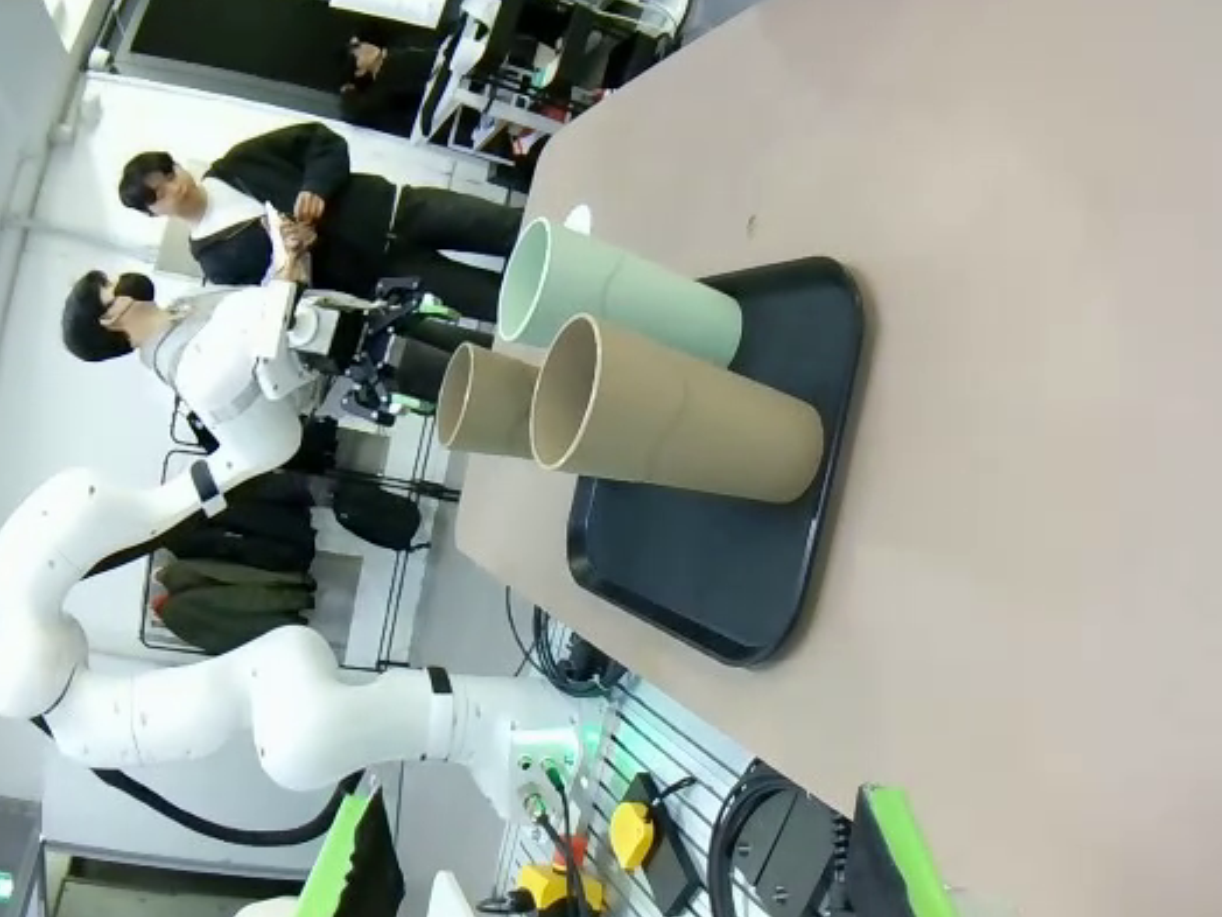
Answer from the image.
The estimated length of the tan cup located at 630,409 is 0.17 m.
